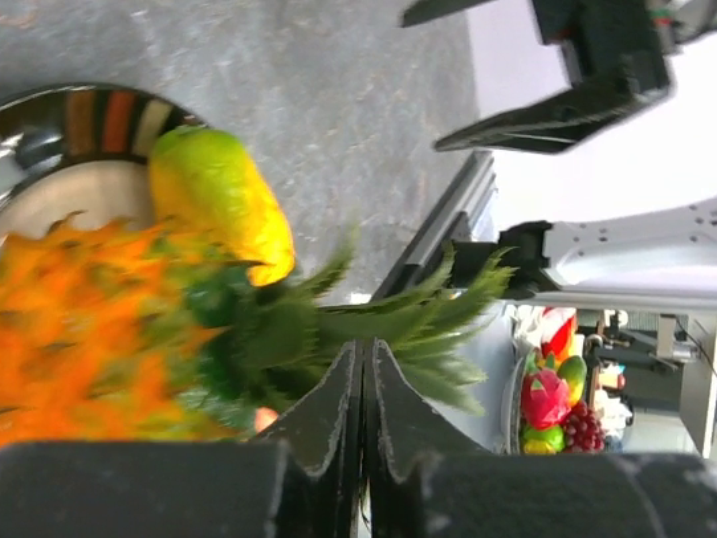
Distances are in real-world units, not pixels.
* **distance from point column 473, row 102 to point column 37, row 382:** 0.779 meters
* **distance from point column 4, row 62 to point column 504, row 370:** 0.944 meters
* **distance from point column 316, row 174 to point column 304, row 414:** 0.349 meters
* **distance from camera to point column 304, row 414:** 0.092 meters
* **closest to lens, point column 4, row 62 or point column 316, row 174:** Point column 4, row 62
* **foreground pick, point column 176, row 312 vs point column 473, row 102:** Point column 176, row 312
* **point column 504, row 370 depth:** 1.008 meters
